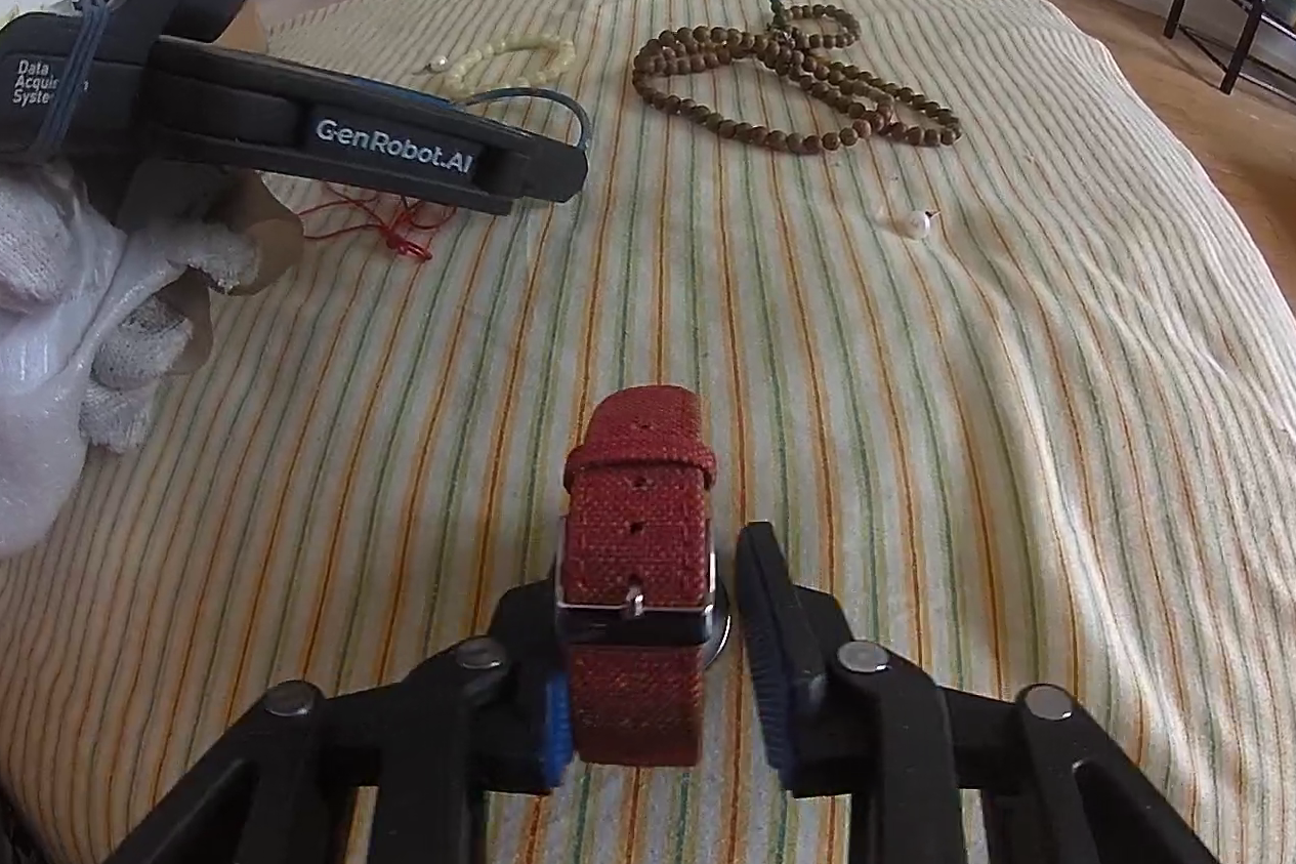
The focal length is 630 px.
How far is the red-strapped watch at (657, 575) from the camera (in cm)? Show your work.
Actual size ≈ 2.1 cm
Opposite edges: (556, 578), (715, 574)
Size in pixels = √((715 − 556)² + (578 − 574)²) = 159 px
Distance = focal length × actual size ÷ size in pixels = 630 × 2.1 ÷ 159 = 8.3 cm
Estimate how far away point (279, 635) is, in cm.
11.7
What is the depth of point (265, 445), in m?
0.147
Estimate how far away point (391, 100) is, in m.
0.109
